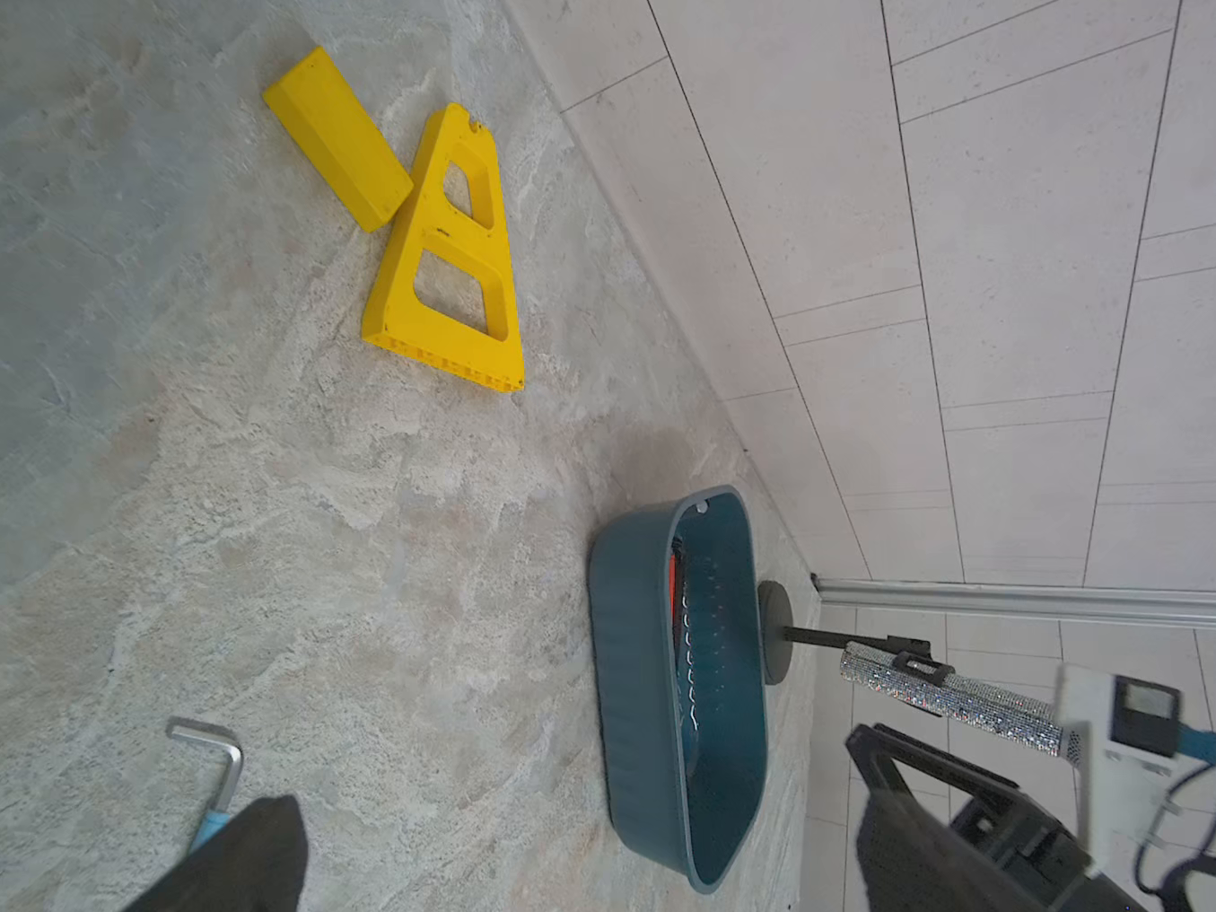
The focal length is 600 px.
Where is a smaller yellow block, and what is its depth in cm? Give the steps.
Location: (314, 100)
Endpoints: (313, 164), (371, 120)
Apparent size = sqrt((371 - 313)^2 + (164 - 120)^2) = 73 px
Physical size: about 3.1 cm
Depth = focal length * physical size / apparent size = 600 * 3.1 / 73 = 25.5 cm
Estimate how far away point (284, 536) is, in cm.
23.0
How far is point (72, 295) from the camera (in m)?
0.180
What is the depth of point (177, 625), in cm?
19.9
